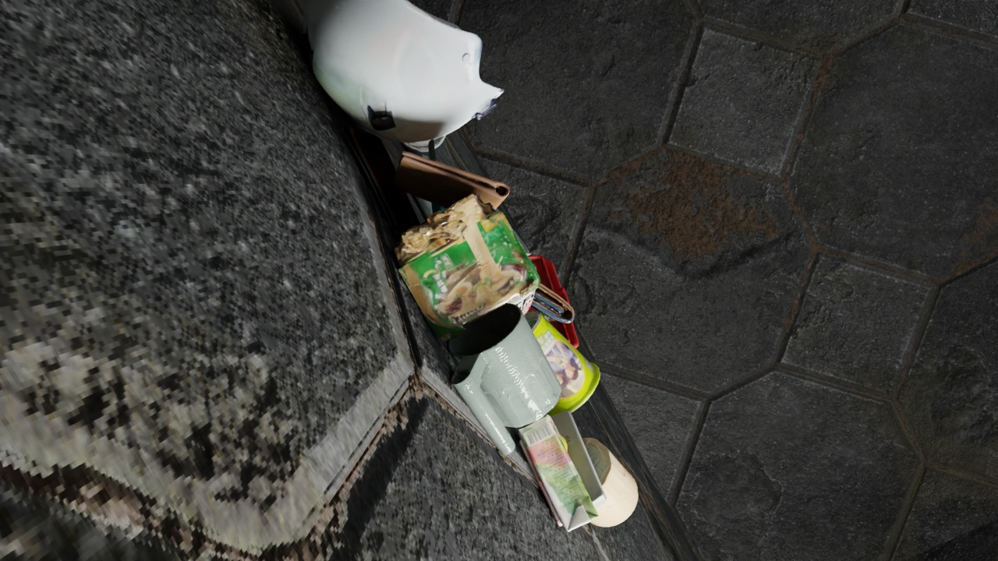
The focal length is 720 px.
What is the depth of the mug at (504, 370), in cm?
72.4
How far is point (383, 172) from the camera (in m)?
0.79
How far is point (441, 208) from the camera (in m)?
1.09
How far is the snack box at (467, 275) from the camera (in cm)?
74.6
